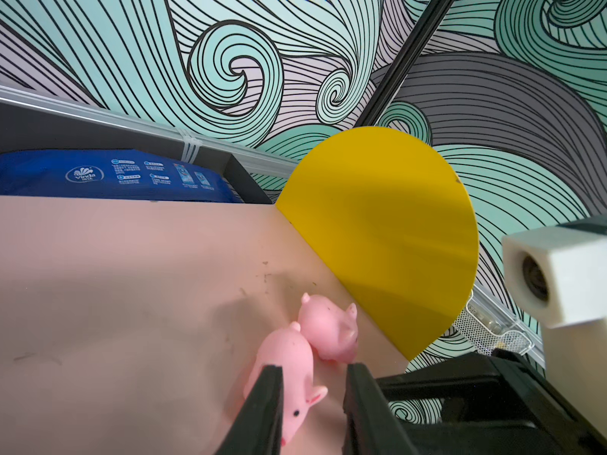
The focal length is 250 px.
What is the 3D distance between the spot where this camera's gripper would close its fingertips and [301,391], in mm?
37

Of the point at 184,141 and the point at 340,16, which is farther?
the point at 340,16

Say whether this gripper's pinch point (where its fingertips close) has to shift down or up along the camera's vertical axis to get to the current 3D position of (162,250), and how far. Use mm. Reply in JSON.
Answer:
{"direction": "up", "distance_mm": 38}

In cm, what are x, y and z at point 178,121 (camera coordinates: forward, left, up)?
(34.3, 16.2, 12.9)

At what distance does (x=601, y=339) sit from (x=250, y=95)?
0.410m

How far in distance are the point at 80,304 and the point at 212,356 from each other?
0.066 metres

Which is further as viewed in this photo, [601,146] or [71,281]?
[601,146]

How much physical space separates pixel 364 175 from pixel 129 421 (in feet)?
0.683

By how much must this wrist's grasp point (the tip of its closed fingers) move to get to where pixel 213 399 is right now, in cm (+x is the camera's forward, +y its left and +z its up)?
(2.9, 4.7, -2.6)

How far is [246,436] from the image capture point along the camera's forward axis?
6.2cm

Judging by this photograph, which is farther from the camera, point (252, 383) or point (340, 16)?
point (340, 16)

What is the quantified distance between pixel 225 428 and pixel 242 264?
0.098m

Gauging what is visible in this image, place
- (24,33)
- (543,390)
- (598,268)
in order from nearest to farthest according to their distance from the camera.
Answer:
(598,268)
(543,390)
(24,33)

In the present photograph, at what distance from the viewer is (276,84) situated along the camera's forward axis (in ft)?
1.295

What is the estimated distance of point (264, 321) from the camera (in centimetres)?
16.8

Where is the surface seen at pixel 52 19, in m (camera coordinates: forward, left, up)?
(0.225, 0.209, 0.162)

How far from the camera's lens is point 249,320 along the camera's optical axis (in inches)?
6.43

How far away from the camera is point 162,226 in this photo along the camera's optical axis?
0.593 feet

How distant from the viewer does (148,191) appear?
0.261m

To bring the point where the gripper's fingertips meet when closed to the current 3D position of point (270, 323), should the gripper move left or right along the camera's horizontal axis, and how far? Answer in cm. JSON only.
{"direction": "left", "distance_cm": 2.6}

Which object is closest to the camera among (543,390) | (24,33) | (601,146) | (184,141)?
(543,390)

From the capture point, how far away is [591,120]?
1.265ft

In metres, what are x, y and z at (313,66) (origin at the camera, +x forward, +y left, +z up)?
(0.416, -0.018, 0.243)

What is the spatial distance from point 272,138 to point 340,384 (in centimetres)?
39.2

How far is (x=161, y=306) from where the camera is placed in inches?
5.64

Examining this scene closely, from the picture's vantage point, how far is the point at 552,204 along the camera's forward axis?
0.416 meters

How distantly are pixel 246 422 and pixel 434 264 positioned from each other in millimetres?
175
